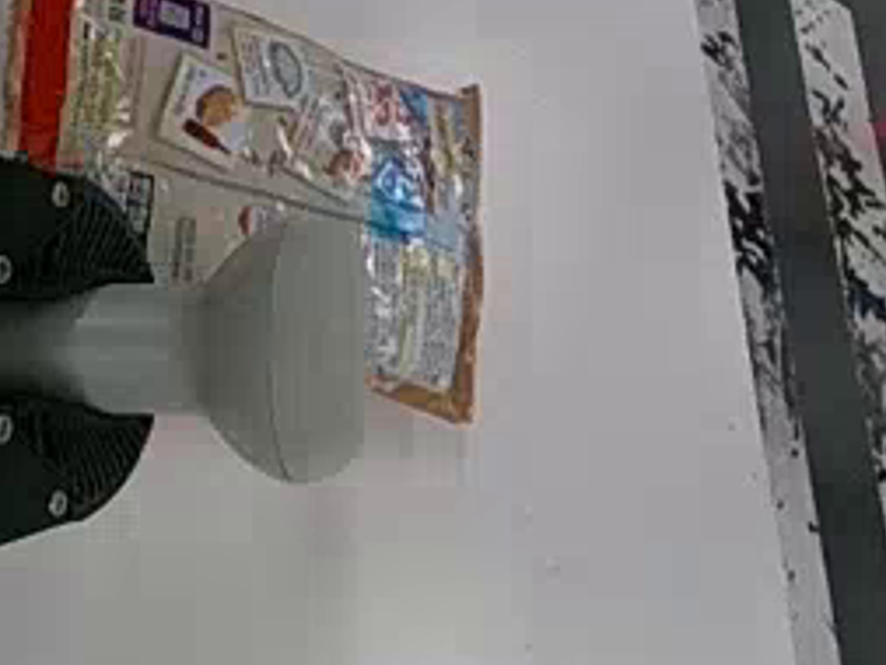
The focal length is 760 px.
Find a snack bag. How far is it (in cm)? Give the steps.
Position in the image: (232, 127)
Edge pixels: (7, 73), (481, 262)
Apparent span = sqrt((481 - 7)^2 + (262 - 73)^2) = 510 px
Actual span ≈ 20.9 cm
Distance = focal length * actual span / apparent span = 760 * 20.9 / 510 = 31.1 cm
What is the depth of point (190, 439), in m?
0.308
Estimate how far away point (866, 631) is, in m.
1.853
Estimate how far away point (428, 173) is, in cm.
34.5
